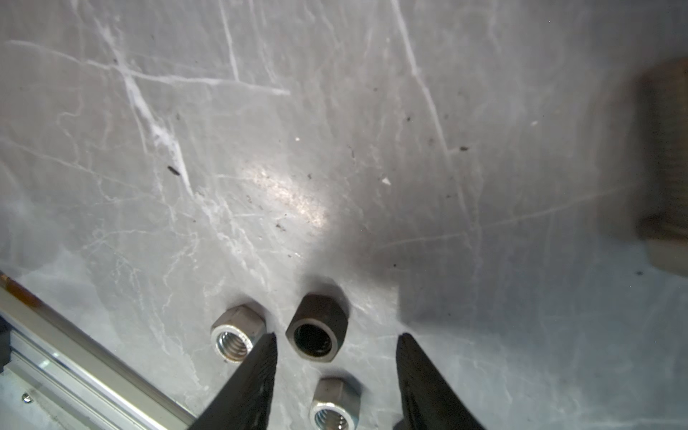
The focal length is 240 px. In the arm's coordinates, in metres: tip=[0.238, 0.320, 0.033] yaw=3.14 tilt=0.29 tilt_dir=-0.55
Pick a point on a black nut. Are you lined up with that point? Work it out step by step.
Black nut: at (316, 332)
Going straight down, the gripper lands at: (337, 333)
Error right in the picture ≈ -0.011 m
Error up in the picture ≈ -0.005 m
Picture right, in the arm's axes = (cos(yaw), sin(yaw)) = (cos(3.14), sin(3.14)) = (-1.000, 0.002)
Picture up, in the arm's axes = (-sin(yaw), cos(yaw)) = (-0.002, -1.000)
Move = error right × picture right + error up × picture up = -0.011 × (-1.000, 0.002) + (-0.005) × (-0.002, -1.000) = (0.011, 0.005) m
Goal = tip + move = (0.238, 0.320) + (0.011, 0.005) = (0.249, 0.325) m
Length of the move = √(0.011² + 0.005²) = 0.012 m
Lined up (within 0.02 m)? 0.012 < 0.02, so yes
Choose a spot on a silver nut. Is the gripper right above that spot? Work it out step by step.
Silver nut: at (237, 330)
Going straight down, the gripper lands at: (337, 333)
Error right in the picture ≈ -0.048 m
Error up in the picture ≈ -0.008 m
Picture right, in the arm's axes = (cos(yaw), sin(yaw)) = (cos(3.14), sin(3.14)) = (-1.000, 0.002)
Picture up, in the arm's axes = (-sin(yaw), cos(yaw)) = (-0.002, -1.000)
Move = error right × picture right + error up × picture up = -0.048 × (-1.000, 0.002) + (-0.008) × (-0.002, -1.000) = (0.048, 0.008) m
Goal = tip + move = (0.238, 0.320) + (0.048, 0.008) = (0.286, 0.328) m
Length of the move = √(0.048² + 0.008²) = 0.049 m
Lined up (within 0.02 m)? 0.049 ≥ 0.02, so no
